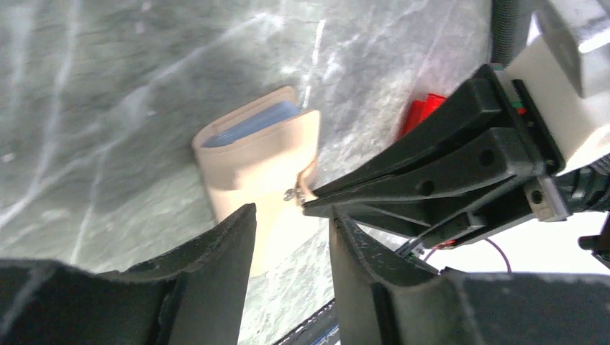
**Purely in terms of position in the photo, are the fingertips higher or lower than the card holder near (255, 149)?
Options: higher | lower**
lower

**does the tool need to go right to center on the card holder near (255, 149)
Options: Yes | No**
No

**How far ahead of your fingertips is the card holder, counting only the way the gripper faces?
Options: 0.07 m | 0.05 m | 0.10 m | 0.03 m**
0.03 m

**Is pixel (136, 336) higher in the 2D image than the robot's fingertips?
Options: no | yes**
no

